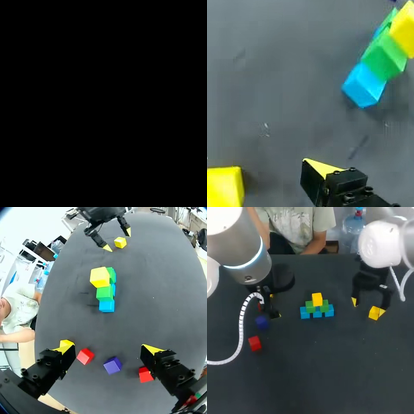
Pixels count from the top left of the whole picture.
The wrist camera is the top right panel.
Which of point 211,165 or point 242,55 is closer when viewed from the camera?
point 211,165

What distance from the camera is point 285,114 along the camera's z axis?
0.141 m

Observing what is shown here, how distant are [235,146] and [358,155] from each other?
11.4 cm

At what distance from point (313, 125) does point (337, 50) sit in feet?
0.266

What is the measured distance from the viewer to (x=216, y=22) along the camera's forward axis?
5.61 inches

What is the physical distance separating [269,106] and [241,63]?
4.9 cm

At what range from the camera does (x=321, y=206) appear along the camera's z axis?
7.8 cm

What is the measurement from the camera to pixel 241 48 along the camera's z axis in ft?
0.468

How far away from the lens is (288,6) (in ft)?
0.547

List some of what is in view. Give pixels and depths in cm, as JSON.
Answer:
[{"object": "loose yellow cube", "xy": [220, 189], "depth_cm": 8.9}]

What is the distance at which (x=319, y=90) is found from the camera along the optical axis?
0.153m

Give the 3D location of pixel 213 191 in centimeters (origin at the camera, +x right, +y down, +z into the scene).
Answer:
(-6.1, 6.2, 8.7)

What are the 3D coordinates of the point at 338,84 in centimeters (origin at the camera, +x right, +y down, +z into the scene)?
(2.8, -1.8, 15.9)

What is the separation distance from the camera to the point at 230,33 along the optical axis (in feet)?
0.470

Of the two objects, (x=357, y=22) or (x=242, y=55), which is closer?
(x=242, y=55)

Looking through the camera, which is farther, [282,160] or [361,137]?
[361,137]

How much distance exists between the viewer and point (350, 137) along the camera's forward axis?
152 millimetres

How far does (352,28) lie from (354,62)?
4.5cm
